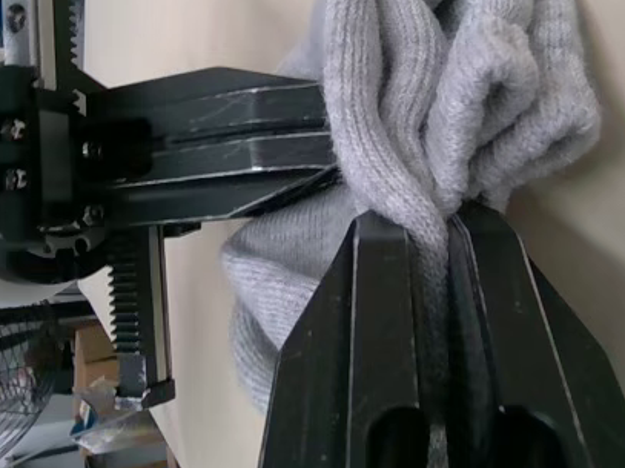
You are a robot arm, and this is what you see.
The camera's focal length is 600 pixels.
(1) The surface at (484, 310) or the surface at (188, 201), which one's closer?
Solution: the surface at (484, 310)
(2) Guess how far the surface at (495, 226) is from the lens. Give it in millimetres.
Solution: roughly 78 millimeters
(3) What's the distance from my viewpoint to the surface at (304, 183) in millimetres?
Solution: roughly 109 millimeters
(4) Which is the more faraway one, the surface at (593, 16) or the surface at (76, 83)?
Solution: the surface at (76, 83)
